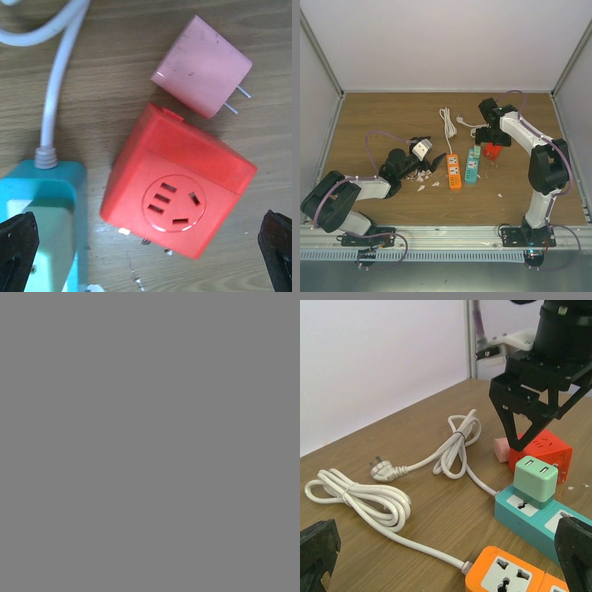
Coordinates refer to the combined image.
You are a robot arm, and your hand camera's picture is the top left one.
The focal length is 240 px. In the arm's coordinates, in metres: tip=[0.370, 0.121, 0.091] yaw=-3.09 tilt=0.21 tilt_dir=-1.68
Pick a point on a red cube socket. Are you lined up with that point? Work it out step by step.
Red cube socket: pixel (178, 192)
Where the gripper would land: (147, 201)
Gap right in the picture: about 0.015 m
Gap up in the picture: about 0.004 m
Picture right, in the arm's axes = (cos(yaw), sin(yaw)) = (cos(-3.09), sin(-3.09)) = (-0.999, -0.052)
Picture up, in the arm's axes = (-sin(yaw), cos(yaw)) = (0.052, -0.999)
Move = gap right * picture right + gap up * picture up = 0.015 * (-0.999, -0.052) + 0.004 * (0.052, -0.999) = (-0.015, -0.005) m
Target = tip + move = (0.370, 0.121) + (-0.015, -0.005) = (0.355, 0.116) m
Length of the move = sqrt((-0.015)^2 + (-0.005)^2) = 0.016 m
Lined up (within 0.02 m)? 0.016 < 0.02, so yes
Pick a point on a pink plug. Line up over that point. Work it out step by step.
Pink plug: pixel (203, 65)
Where the gripper would land: (147, 201)
Gap right in the picture: about 0.031 m
Gap up in the picture: about 0.064 m
Picture right, in the arm's axes = (cos(yaw), sin(yaw)) = (cos(-3.09), sin(-3.09)) = (-0.999, -0.052)
Picture up, in the arm's axes = (-sin(yaw), cos(yaw)) = (0.052, -0.999)
Move = gap right * picture right + gap up * picture up = 0.031 * (-0.999, -0.052) + 0.064 * (0.052, -0.999) = (-0.028, -0.066) m
Target = tip + move = (0.370, 0.121) + (-0.028, -0.066) = (0.342, 0.055) m
Length of the move = sqrt((-0.028)^2 + (-0.066)^2) = 0.072 m
Lined up before moving (within 0.02 m)? 0.072 >= 0.02, so no
